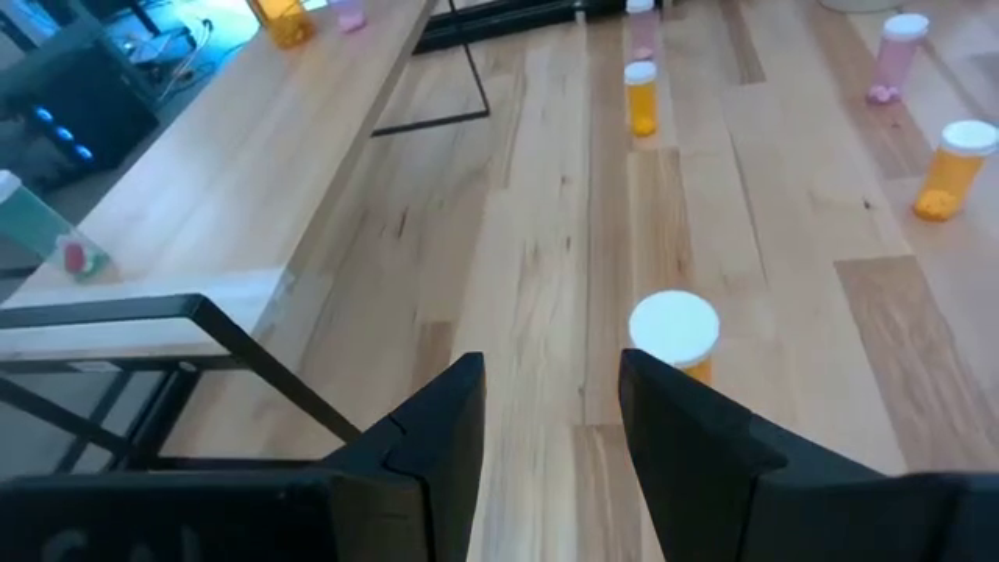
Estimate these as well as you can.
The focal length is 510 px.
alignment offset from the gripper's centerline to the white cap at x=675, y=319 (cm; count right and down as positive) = [7.8, 5.1]
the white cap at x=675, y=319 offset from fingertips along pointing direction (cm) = 14.6
